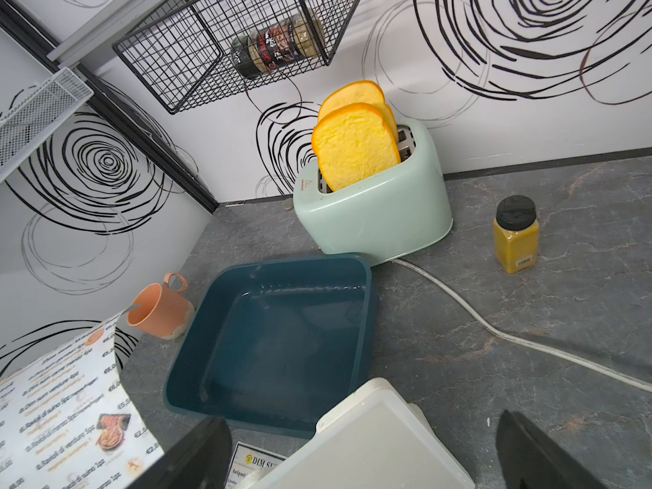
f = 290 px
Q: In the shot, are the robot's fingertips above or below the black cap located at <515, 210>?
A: The robot's fingertips appear below the black cap located at <515, 210> in the shot.
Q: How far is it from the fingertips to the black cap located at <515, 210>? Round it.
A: 0.33 metres from the fingertips.
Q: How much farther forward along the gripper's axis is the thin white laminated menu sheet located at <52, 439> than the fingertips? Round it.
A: That'd be 0.05 metres.
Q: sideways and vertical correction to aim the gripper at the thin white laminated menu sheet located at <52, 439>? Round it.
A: 0.20 metres to the left and 0.09 metres down, then it's aligned.
